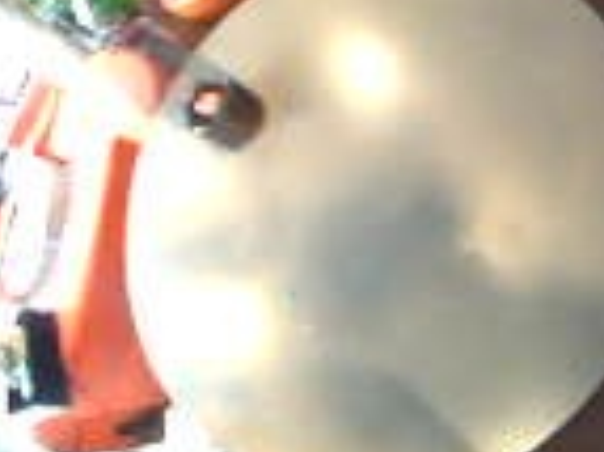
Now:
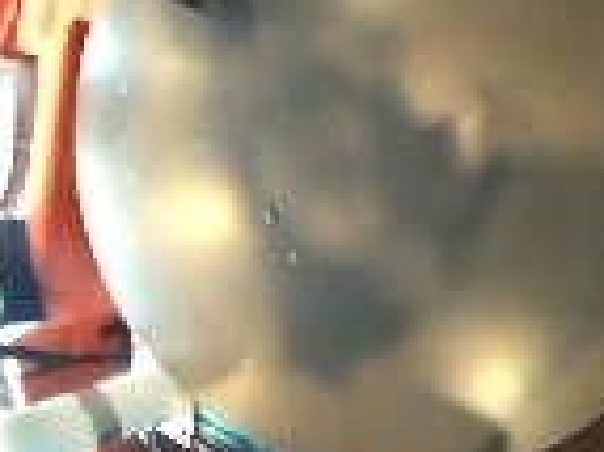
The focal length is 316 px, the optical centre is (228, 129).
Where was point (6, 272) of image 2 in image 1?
[34, 358]
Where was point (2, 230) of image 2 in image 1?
[32, 319]
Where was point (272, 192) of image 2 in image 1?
[292, 285]
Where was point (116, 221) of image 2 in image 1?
[164, 313]
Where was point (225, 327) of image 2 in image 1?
[258, 391]
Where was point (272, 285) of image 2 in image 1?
[295, 354]
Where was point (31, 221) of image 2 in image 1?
[64, 314]
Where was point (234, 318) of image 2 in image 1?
[265, 384]
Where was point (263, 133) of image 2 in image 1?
[286, 242]
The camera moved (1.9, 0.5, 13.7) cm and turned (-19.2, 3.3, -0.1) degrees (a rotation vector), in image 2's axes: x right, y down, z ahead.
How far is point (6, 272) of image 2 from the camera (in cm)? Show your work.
Same point in image 1: (34, 358)
Lens distortion: too large to triangulate
Depth by eye ≈ 83.4 cm
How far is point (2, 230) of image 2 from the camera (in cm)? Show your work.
Same point in image 1: (32, 319)
Lens distortion: too large to triangulate
Depth by eye ≈ 91.0 cm
